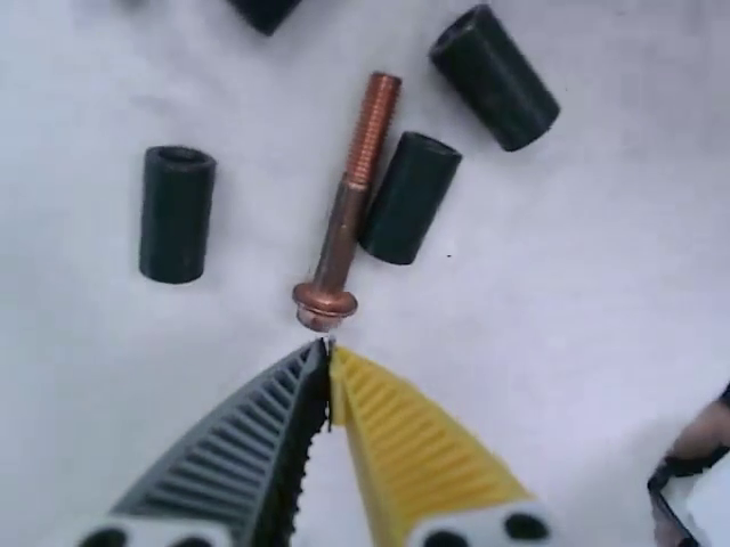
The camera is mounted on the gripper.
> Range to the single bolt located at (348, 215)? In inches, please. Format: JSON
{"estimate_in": 6.1}
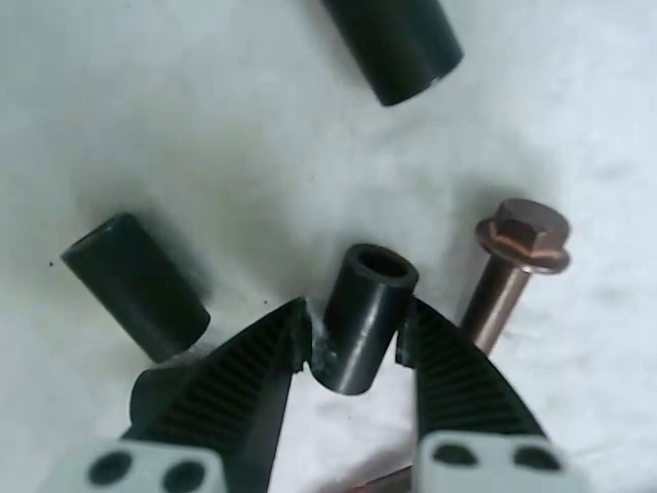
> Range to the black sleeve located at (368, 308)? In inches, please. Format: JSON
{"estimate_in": 4.6}
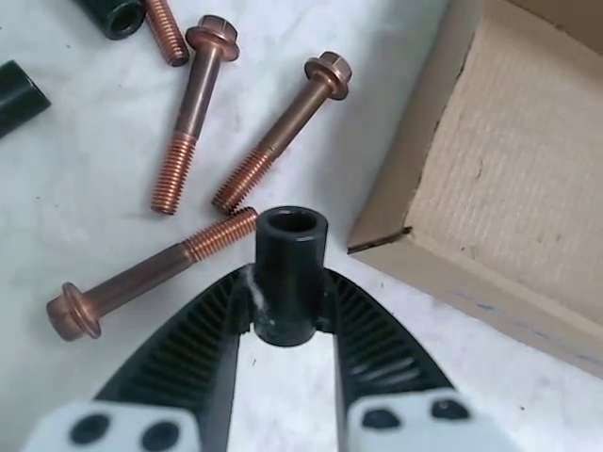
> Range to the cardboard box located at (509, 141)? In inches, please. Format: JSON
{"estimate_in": 8.5}
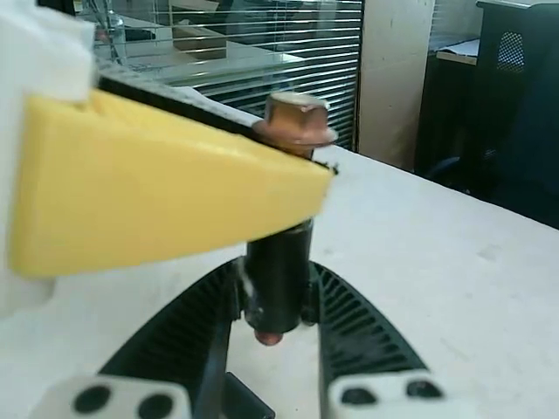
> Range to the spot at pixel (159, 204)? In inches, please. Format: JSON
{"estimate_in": 2.7}
